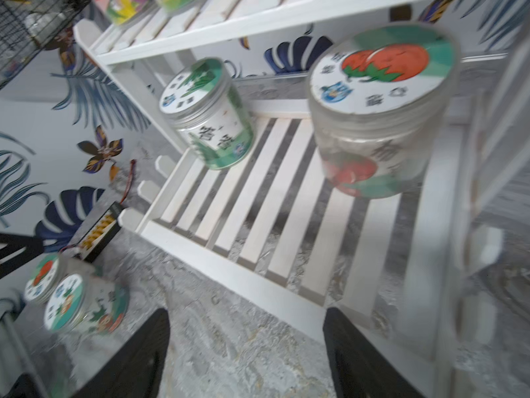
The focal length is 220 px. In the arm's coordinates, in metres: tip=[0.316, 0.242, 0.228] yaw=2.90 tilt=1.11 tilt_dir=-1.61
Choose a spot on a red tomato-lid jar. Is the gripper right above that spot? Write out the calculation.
Red tomato-lid jar: at (383, 79)
Where the gripper would land: (321, 347)
Gap right in the image: about 0.085 m
Gap up in the image: about 0.114 m
Image right, in the arm's axes = (cos(yaw), sin(yaw)) = (cos(2.90), sin(2.90)) = (-0.971, 0.239)
Image up, in the arm's axes = (-sin(yaw), cos(yaw)) = (-0.239, -0.971)
Move = gap right * image right + gap up * image up = 0.085 * (-0.971, 0.239) + 0.114 * (-0.239, -0.971) = (-0.110, -0.090) m
New position = tip + move = (0.316, 0.242) + (-0.110, -0.090) = (0.206, 0.152) m
Length of the move = sqrt((-0.110)^2 + (-0.090)^2) = 0.142 m
Lined up (within 0.02 m)? 0.142 >= 0.02, so no
